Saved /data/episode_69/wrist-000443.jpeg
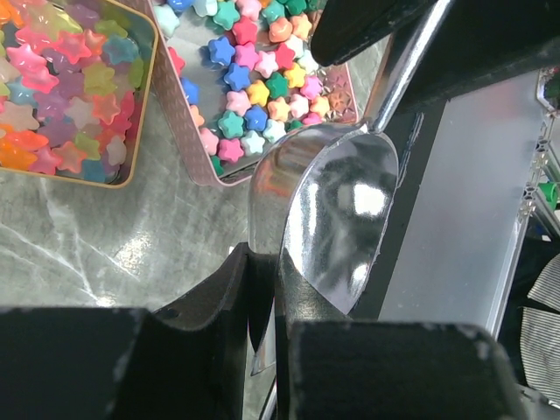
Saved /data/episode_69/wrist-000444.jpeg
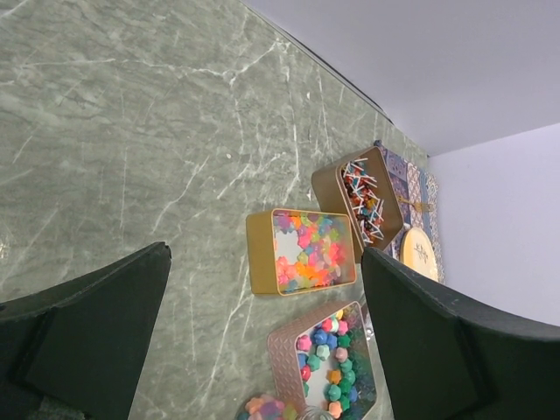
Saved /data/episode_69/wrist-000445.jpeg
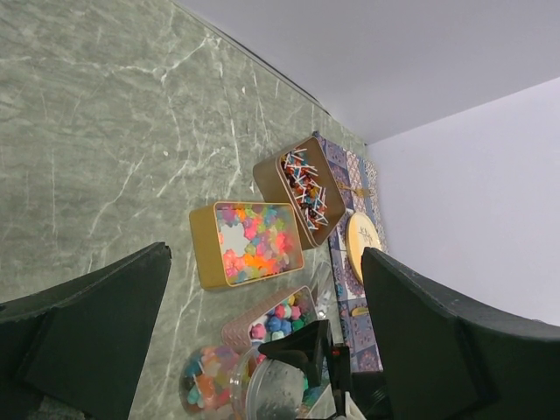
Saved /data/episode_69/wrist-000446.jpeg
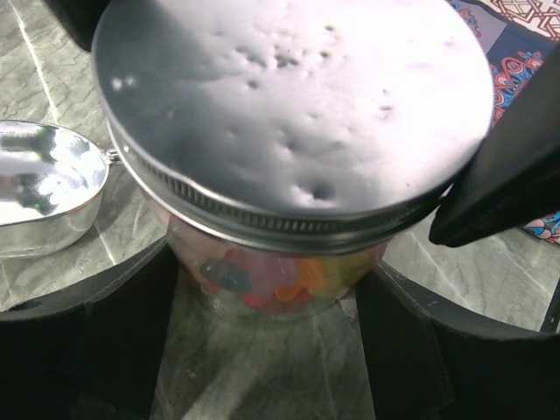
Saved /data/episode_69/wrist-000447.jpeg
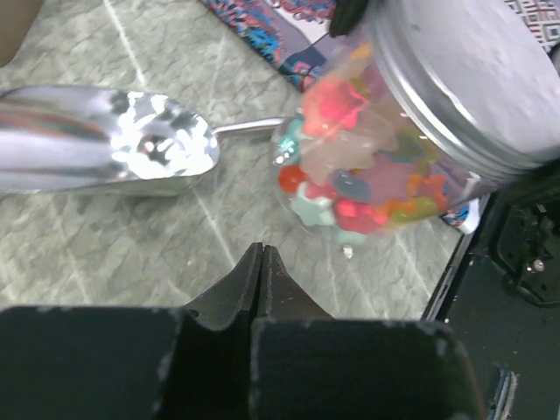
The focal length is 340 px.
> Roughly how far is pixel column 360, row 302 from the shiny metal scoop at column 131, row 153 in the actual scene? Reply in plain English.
~169mm
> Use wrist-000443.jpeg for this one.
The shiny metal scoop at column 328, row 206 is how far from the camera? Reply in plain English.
It's about 142mm away.
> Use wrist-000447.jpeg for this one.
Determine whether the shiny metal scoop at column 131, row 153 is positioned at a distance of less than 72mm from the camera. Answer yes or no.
No
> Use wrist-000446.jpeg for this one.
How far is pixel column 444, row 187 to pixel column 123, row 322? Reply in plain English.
That's roughly 87mm.
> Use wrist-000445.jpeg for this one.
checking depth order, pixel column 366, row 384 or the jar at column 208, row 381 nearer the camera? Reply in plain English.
Pixel column 366, row 384 is nearer.
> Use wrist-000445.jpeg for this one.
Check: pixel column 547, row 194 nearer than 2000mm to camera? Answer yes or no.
Yes
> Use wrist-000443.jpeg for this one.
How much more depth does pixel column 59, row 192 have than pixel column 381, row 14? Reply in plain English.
Roughly 162mm.
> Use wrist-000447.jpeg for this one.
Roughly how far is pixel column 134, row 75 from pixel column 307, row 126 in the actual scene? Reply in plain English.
Around 146mm, point to point.
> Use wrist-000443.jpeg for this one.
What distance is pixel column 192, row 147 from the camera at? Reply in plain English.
Pixel column 192, row 147 sits about 265mm away.
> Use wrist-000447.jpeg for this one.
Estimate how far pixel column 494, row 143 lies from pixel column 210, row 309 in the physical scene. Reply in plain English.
Somewhere around 91mm.
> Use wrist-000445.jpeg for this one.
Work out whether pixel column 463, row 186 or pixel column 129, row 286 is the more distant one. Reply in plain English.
Pixel column 463, row 186 is further.
